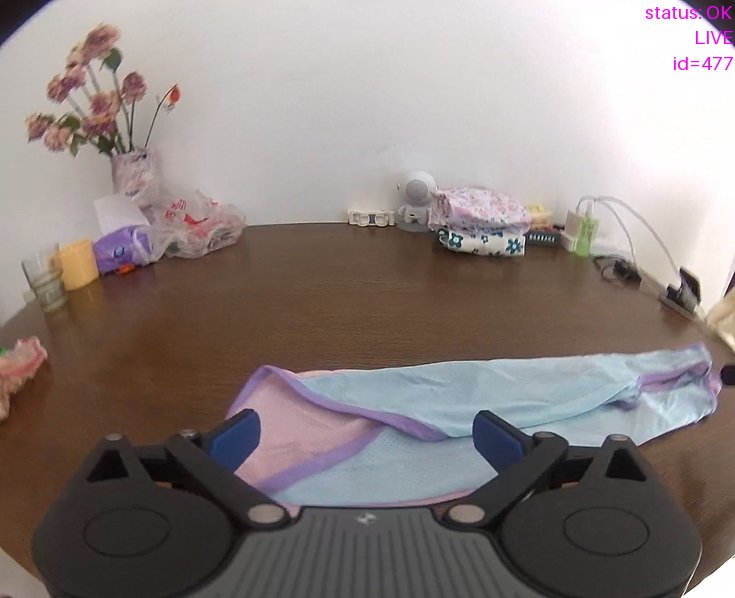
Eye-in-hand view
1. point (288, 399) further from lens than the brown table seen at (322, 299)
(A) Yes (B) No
B
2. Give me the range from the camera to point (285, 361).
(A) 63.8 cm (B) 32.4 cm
B
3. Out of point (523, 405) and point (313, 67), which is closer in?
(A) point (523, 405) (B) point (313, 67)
A
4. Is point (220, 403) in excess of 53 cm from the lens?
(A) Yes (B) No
B
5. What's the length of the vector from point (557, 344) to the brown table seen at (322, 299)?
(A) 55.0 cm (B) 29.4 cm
B
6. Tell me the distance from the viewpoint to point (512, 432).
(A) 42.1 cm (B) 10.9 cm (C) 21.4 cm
B
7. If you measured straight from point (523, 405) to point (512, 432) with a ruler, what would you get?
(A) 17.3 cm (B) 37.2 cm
A
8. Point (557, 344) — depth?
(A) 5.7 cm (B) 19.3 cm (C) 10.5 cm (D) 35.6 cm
D
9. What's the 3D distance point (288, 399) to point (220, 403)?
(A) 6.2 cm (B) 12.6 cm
A
